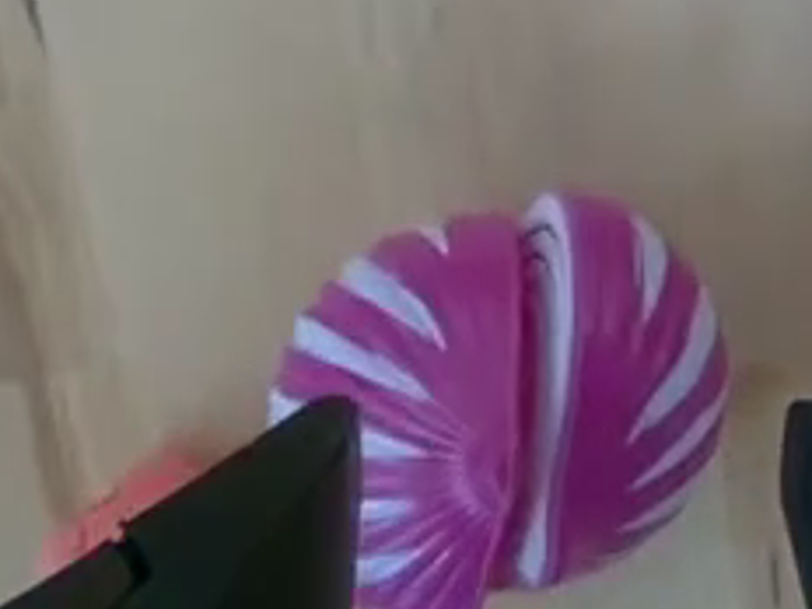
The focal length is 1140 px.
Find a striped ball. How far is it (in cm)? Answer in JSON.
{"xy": [512, 337], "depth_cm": 12.5}
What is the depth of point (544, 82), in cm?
16.3
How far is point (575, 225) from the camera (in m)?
0.131
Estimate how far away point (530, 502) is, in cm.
12.5
